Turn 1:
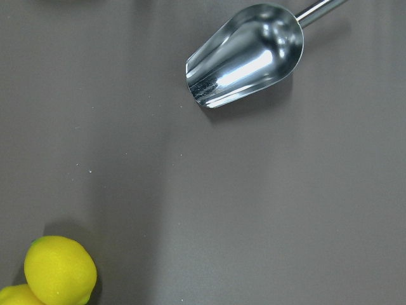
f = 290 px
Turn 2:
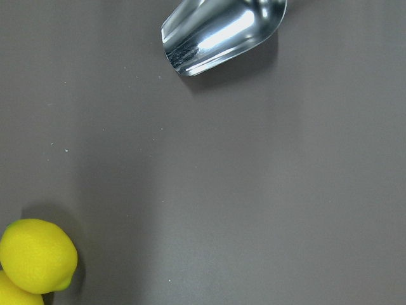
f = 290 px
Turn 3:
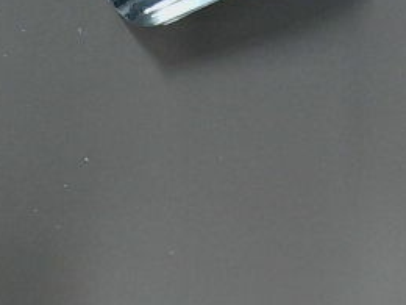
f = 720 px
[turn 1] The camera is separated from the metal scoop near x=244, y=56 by 35.4 cm.
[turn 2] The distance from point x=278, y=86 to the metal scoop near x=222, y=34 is 8.9 cm.
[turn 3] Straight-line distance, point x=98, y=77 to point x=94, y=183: 5.1 cm.
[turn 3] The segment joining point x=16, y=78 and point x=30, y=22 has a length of 2.8 cm.
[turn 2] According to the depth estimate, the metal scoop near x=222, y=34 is 32.8 cm from the camera.
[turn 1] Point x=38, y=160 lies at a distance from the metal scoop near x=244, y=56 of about 29.0 cm.
